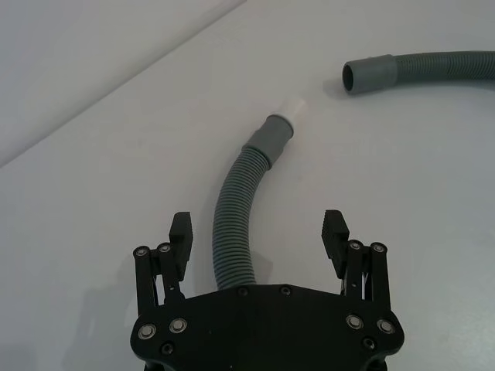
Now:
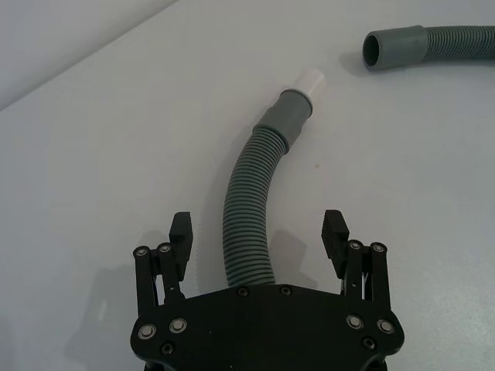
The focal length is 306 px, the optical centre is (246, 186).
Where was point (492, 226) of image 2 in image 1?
[451, 229]
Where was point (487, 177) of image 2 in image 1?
[451, 186]
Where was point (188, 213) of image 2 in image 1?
on the gripper
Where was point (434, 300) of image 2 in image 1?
[392, 292]
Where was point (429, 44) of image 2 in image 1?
[399, 70]
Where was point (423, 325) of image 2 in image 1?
hidden
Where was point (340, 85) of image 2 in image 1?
[320, 109]
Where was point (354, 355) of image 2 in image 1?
on the gripper
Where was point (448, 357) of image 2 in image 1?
hidden
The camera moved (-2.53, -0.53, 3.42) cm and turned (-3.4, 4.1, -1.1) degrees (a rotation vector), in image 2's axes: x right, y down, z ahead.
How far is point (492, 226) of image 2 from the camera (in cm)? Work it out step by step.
Same point in image 1: (451, 229)
Lens distortion: small
With the camera's turn undone = (451, 229) rotated by (3.4, -4.1, 1.1) degrees = (419, 213)
Shift in x = 419 - 492 = -73 px
Pixels from centre = 419 - 246 = 173 px
Depth = (focal length × move right - pixels from centre × move ahead) / shift = (306 × (-2.53) - 173 × 3.42) / (-73) = (-774.18 - 591.66) / (-73) = -1365.84 / (-73) = 18.7 cm
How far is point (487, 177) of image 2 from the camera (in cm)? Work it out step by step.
Same point in image 1: (451, 186)
Lens distortion: small
With the camera's turn undone = (451, 186) rotated by (3.4, -4.1, 1.1) degrees = (421, 172)
Shift in x = 421 - 487 = -66 px
Pixels from centre = 421 - 246 = 175 px
Depth = (focal length × move right - pixels from centre × move ahead) / shift = (306 × (-2.53) - 175 × 3.42) / (-66) = (-774.18 - 598.5) / (-66) = -1372.68 / (-66) = 20.8 cm
